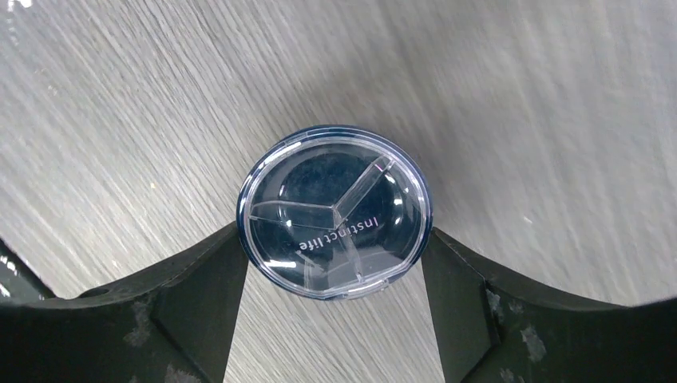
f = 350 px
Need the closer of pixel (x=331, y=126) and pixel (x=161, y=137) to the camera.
pixel (x=331, y=126)
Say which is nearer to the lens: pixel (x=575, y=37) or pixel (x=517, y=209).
pixel (x=575, y=37)
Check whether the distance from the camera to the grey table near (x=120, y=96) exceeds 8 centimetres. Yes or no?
yes
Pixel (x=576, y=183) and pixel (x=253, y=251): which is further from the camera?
pixel (x=576, y=183)
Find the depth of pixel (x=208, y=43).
14.3 centimetres
